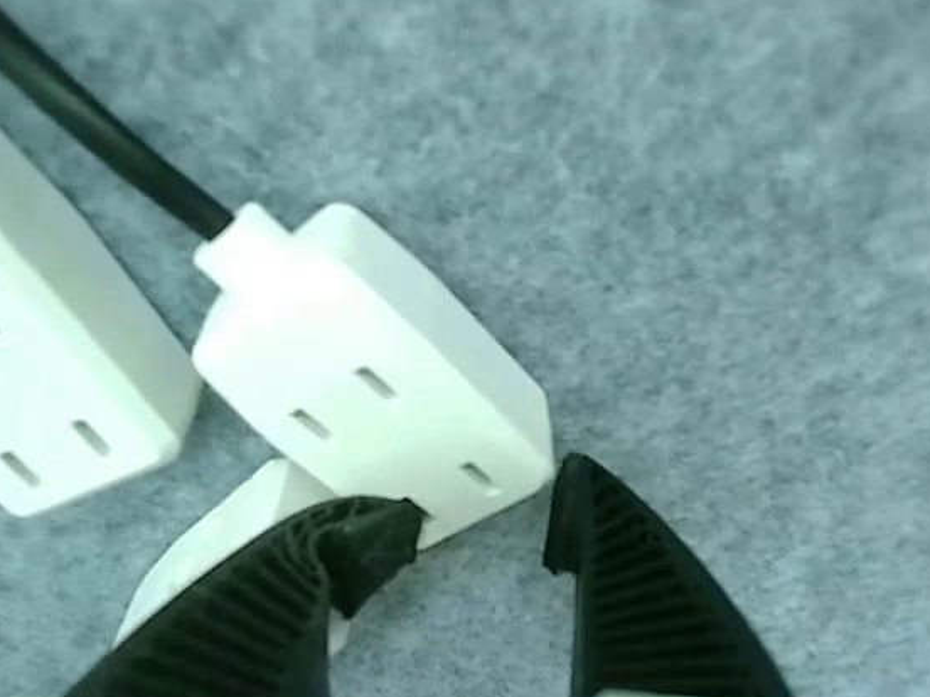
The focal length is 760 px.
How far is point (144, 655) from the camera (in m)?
0.085
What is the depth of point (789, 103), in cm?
14.0
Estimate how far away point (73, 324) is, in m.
0.130
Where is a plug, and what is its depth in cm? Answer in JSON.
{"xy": [334, 340], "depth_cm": 13.0}
